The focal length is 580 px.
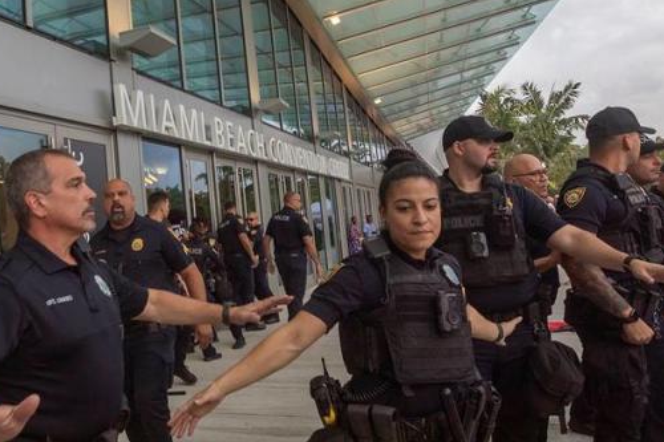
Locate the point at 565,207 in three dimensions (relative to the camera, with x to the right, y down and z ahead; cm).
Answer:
(123, -9, 353)

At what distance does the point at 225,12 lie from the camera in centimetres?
1150

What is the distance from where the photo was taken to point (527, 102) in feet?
148

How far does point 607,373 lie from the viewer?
10.5 ft

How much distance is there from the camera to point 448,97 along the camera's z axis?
119 feet

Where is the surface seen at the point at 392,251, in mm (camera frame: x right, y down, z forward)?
(213, 115, 2386)

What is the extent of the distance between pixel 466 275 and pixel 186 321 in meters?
1.37

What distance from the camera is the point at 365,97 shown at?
2796cm

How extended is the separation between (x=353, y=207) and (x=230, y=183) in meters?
11.8

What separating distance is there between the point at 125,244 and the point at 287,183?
9592 millimetres

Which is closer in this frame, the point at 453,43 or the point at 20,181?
the point at 20,181

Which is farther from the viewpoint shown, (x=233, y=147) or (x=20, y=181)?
(x=233, y=147)

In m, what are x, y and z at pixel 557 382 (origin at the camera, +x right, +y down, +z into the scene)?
(0.95, 0.71, 2.88)

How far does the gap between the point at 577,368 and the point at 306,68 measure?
626 inches

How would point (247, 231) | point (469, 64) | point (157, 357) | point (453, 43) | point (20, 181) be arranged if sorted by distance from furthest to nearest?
point (469, 64) → point (453, 43) → point (247, 231) → point (157, 357) → point (20, 181)

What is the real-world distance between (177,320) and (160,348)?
154cm

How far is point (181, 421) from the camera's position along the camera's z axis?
205 centimetres

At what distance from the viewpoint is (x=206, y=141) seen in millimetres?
8939

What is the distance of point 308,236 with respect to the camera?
909cm

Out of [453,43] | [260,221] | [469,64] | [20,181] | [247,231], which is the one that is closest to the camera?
[20,181]

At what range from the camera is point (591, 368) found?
10.7ft

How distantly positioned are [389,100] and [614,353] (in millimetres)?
28308

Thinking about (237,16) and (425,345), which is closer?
(425,345)
